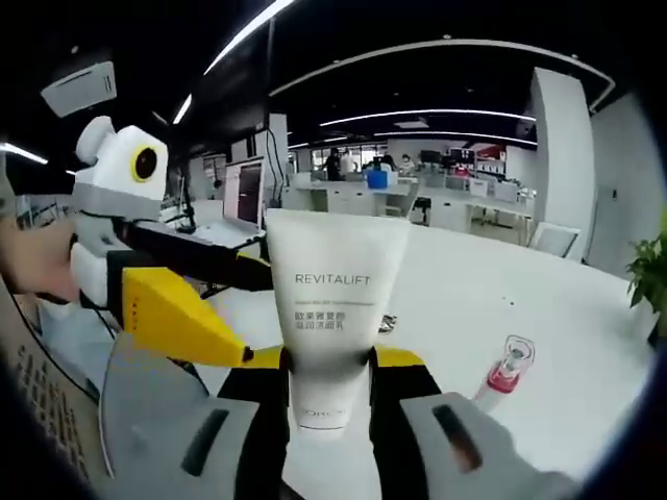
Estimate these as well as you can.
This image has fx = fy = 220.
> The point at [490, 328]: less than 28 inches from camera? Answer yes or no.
Yes
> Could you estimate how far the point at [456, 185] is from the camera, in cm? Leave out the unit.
364.5
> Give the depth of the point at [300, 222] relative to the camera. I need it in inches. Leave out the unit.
3.3
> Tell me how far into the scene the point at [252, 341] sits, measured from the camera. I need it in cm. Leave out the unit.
41.3
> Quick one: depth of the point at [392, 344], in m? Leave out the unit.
0.390
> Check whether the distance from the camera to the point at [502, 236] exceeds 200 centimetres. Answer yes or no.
Yes
